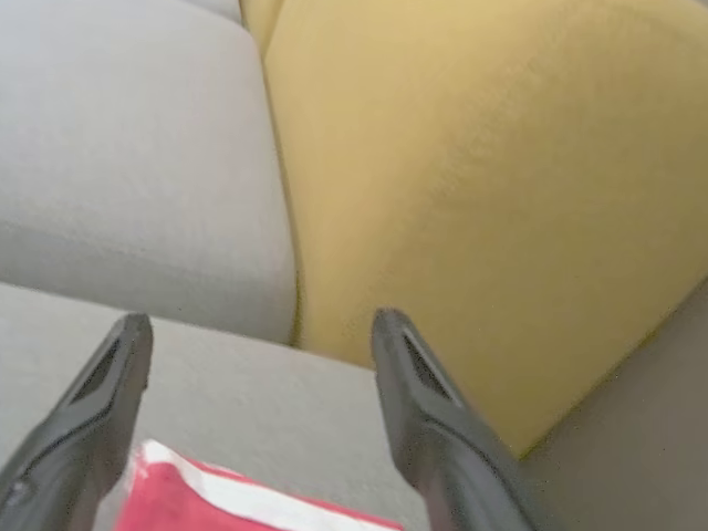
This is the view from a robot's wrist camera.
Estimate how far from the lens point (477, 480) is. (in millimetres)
75

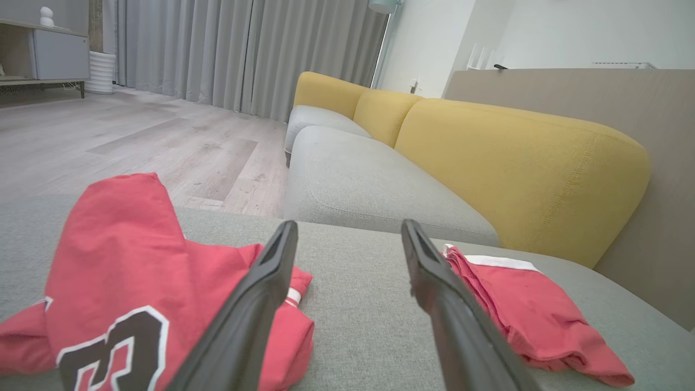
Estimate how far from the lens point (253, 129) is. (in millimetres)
2562

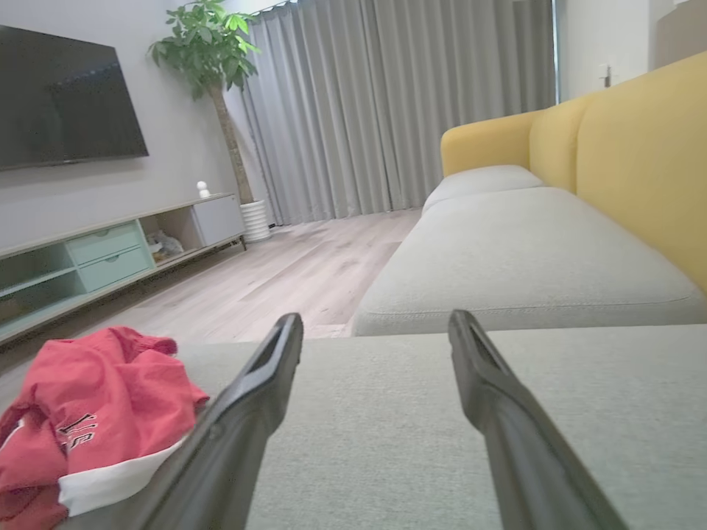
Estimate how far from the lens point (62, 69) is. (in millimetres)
2198

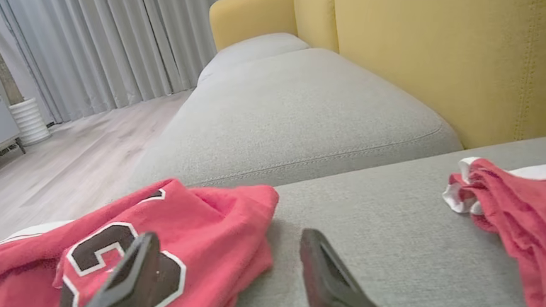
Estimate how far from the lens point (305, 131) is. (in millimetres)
582

